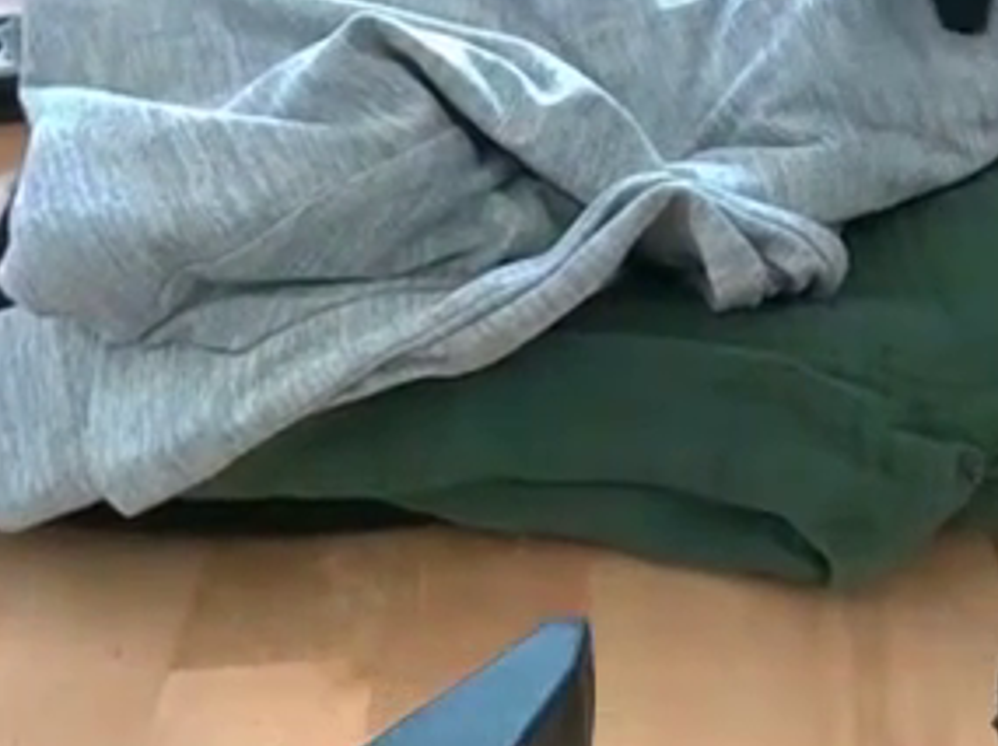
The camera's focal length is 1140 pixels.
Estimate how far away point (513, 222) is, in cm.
24.8
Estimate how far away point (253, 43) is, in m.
0.261
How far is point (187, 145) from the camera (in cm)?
23.1
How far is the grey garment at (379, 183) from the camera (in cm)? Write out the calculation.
True size ≈ 20.0 cm
Edges: (22, 183), (947, 183)
Apparent size = 947 − 22 = 925 px
Distance from the camera = focal length × true size ÷ apparent size = 1140 × 20.0 ÷ 925 = 24.6 cm
